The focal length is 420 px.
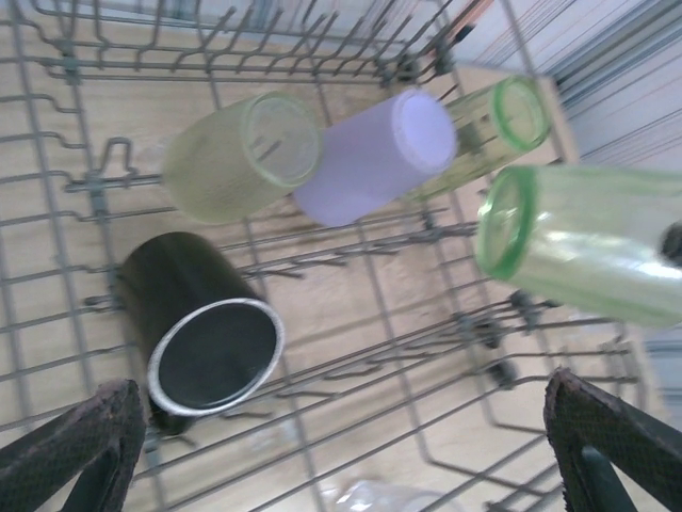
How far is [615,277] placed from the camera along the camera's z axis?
189mm

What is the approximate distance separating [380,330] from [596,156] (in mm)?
548

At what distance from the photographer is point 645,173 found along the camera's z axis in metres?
0.198

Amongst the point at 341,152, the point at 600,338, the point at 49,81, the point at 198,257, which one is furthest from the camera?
the point at 600,338

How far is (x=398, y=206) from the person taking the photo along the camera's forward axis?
0.477m

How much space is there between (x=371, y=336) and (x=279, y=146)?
23.7 cm

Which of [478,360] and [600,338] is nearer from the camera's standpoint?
[478,360]

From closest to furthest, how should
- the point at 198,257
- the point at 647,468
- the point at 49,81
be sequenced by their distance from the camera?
1. the point at 647,468
2. the point at 198,257
3. the point at 49,81

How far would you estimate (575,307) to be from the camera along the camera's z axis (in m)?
0.211

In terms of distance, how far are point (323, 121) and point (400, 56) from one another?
0.392 feet

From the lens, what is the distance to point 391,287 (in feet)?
1.465

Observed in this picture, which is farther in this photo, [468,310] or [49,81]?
[468,310]

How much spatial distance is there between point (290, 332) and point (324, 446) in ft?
0.348

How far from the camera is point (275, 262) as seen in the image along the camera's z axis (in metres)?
0.382

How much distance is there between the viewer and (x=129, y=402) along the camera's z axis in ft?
0.292

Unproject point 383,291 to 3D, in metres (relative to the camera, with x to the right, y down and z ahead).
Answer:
(0.049, 0.041, 0.441)

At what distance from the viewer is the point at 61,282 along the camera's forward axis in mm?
313

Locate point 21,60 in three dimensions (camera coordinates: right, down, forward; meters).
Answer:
(-0.246, -0.151, 0.321)

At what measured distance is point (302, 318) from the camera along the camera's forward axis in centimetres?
39.3

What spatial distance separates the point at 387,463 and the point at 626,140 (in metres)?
0.631

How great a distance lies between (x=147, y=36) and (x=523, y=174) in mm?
376

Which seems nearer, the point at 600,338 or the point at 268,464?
the point at 268,464

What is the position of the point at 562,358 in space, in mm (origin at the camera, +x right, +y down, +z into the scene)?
(292, 137, 535)
